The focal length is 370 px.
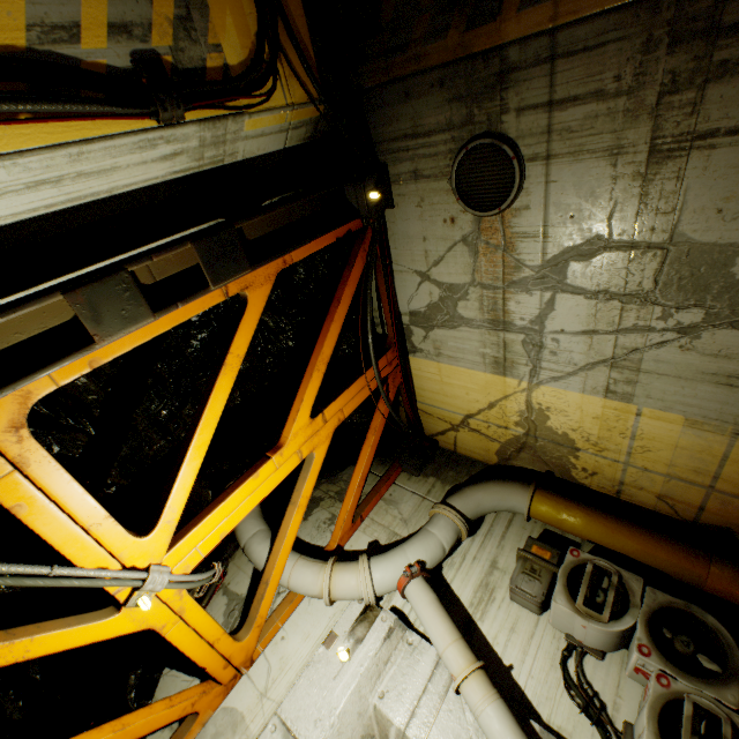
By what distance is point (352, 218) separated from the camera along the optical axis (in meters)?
4.71

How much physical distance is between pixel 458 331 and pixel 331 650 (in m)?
4.55

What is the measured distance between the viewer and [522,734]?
355 centimetres

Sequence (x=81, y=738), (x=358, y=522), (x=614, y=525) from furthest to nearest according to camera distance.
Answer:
(x=358, y=522) → (x=614, y=525) → (x=81, y=738)

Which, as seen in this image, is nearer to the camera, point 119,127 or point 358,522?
point 119,127

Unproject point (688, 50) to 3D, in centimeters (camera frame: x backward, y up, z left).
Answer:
(-277, 239, -239)

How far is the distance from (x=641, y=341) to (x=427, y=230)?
2.84 metres

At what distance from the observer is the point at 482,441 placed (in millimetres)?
6609

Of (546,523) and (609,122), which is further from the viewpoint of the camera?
(546,523)

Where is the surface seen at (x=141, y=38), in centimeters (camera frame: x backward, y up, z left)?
(-270, 242, 167)

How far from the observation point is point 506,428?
607cm

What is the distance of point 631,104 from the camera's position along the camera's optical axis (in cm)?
312

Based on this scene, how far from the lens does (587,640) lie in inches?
170

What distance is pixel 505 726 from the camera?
3.59 meters

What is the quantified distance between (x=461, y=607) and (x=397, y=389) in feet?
11.9

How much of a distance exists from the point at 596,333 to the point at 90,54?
205 inches

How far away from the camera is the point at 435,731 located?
12.8ft

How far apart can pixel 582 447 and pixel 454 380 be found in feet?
6.85

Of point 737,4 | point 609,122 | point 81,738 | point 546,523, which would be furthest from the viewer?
point 546,523

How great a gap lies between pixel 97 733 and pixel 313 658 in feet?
7.17

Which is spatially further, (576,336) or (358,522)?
(358,522)

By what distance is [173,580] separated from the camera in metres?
3.73

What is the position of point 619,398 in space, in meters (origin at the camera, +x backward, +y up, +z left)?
(-4.61, -0.37, -3.12)
